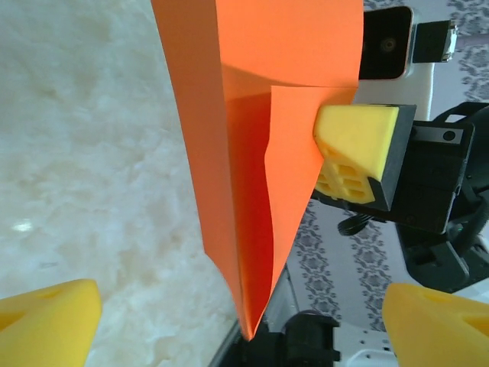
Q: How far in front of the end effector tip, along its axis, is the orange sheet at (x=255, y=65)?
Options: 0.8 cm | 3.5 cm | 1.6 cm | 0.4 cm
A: 3.5 cm
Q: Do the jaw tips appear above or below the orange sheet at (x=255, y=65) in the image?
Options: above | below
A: below
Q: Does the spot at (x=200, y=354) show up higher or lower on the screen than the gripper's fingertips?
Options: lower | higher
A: lower
